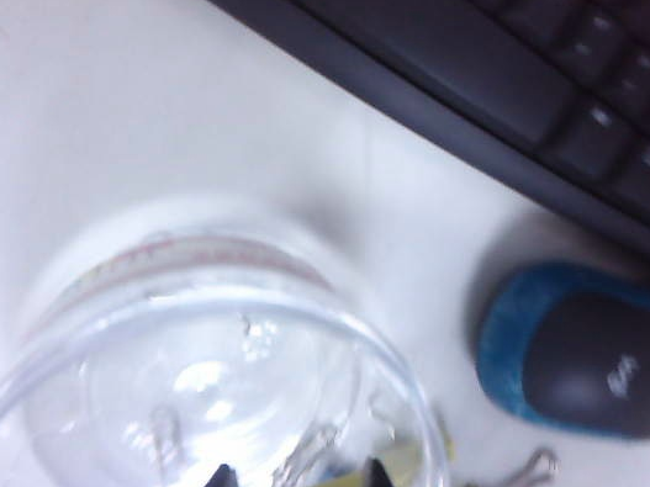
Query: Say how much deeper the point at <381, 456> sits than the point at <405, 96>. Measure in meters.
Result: ~0.037 m
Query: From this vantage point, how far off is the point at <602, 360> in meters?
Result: ~0.161 m
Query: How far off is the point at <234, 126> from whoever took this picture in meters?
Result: ~0.153 m
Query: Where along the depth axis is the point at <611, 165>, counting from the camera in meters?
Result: ~0.160 m
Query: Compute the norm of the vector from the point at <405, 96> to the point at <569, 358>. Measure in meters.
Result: ~0.090 m
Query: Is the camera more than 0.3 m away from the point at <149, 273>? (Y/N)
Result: N
